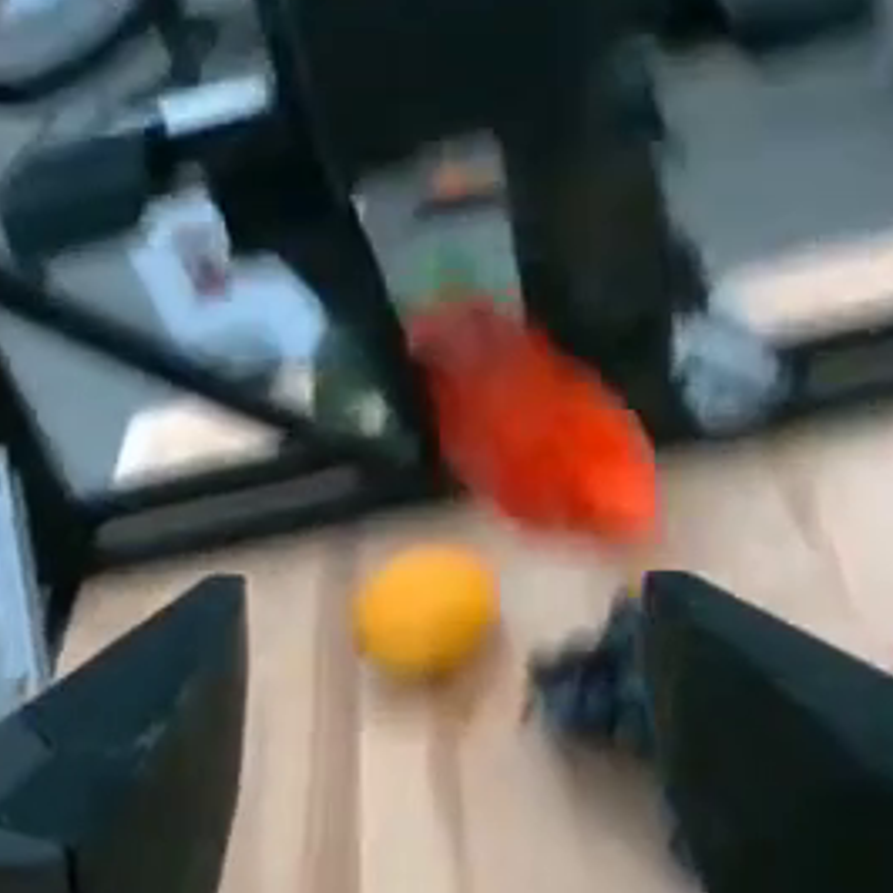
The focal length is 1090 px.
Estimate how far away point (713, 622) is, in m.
0.090
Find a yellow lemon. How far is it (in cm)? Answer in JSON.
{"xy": [424, 602], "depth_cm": 52.1}
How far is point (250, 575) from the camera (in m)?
0.646
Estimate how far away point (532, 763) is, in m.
0.483
